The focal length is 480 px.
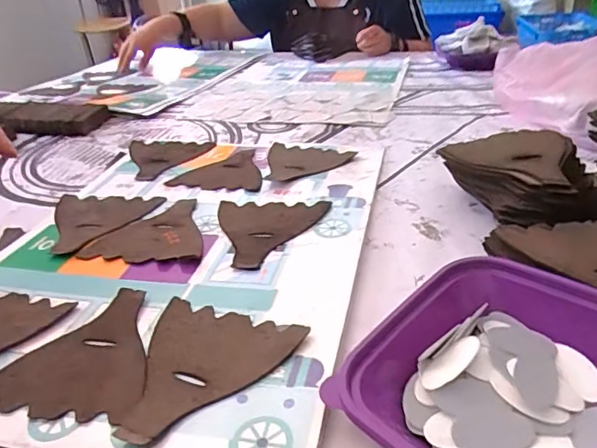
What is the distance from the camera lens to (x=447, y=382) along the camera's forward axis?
31.6cm

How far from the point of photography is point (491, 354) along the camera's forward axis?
33.2 centimetres

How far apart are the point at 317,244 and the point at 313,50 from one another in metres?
0.849

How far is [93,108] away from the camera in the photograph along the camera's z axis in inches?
34.62

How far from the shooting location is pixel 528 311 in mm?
365

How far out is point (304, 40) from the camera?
124.9 centimetres

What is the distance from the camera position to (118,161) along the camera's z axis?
70.7 cm

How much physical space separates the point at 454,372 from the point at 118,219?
419 millimetres

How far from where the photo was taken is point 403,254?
1.576ft

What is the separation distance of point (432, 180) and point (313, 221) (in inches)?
7.05

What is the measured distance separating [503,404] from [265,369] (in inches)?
6.46

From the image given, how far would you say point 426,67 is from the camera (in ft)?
3.482

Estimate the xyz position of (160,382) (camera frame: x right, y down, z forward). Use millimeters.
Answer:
(-100, 116, 355)

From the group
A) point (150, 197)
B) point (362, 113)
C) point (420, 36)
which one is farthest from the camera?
point (420, 36)

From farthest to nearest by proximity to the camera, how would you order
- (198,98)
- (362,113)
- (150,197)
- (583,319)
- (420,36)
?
(420,36) → (198,98) → (362,113) → (150,197) → (583,319)

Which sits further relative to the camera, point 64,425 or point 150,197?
point 150,197

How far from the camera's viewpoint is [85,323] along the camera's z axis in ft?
1.394

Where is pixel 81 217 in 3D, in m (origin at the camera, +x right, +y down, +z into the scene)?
(-0.256, -0.008, 0.580)

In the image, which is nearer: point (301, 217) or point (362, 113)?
point (301, 217)

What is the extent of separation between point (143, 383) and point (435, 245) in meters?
0.305

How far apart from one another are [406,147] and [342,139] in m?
0.103

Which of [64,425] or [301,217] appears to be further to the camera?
[301,217]

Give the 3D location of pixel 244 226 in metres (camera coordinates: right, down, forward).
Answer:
(-0.060, 0.003, 0.534)
